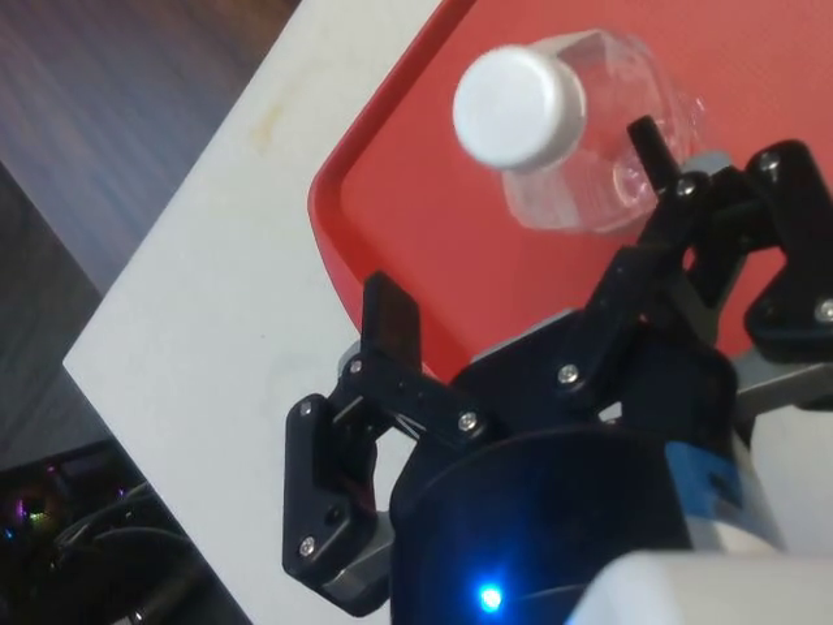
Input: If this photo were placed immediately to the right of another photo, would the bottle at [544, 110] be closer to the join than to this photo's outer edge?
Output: no
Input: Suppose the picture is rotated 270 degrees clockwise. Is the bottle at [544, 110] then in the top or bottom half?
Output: top
